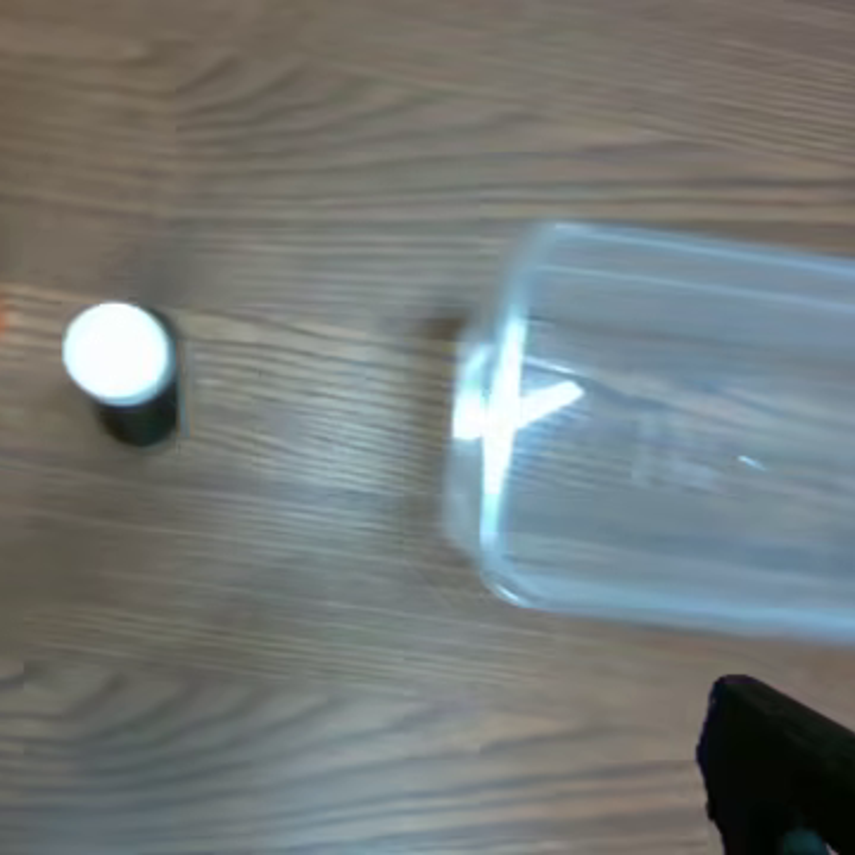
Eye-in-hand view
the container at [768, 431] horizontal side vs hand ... right
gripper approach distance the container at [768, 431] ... 26.4 cm
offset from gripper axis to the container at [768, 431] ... right: 21.2 cm, down: 9.2 cm
